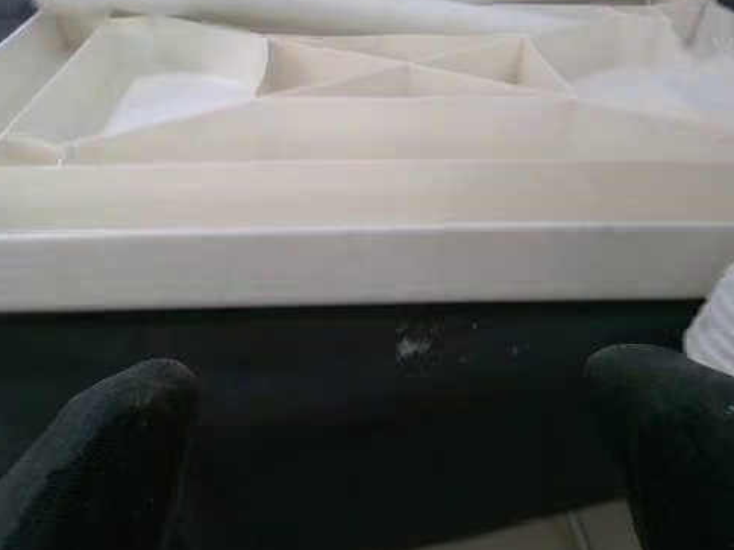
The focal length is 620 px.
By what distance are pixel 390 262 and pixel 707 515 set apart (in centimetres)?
11.9

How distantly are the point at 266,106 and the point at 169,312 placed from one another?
9.7cm

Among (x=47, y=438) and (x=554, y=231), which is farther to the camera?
(x=554, y=231)

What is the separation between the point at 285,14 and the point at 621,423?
337 mm

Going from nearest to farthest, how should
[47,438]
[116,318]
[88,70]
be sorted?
[47,438] < [116,318] < [88,70]

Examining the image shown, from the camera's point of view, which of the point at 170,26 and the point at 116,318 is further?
the point at 170,26

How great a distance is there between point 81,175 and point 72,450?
14.2cm

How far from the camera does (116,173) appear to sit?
19.0 cm

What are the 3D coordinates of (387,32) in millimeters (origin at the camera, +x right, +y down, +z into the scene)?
(12, -143, 368)

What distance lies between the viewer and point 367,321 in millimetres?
193

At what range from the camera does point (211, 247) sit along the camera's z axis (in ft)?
0.562

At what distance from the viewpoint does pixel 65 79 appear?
28.0 cm

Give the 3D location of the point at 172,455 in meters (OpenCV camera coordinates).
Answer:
(-0.027, 0.025, 0.083)

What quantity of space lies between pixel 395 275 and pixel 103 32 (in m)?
0.248

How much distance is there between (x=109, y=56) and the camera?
0.326 m

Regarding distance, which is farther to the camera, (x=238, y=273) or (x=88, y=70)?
(x=88, y=70)

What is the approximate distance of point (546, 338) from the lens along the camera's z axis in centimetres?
18.9

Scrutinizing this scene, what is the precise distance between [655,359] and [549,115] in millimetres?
182

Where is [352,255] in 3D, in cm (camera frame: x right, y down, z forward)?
(-0.4, -0.5, 17.8)

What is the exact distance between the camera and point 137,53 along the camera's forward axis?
1.111 feet

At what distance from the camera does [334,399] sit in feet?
0.572

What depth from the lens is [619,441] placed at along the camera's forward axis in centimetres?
8.6

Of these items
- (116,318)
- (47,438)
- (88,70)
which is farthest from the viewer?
(88,70)
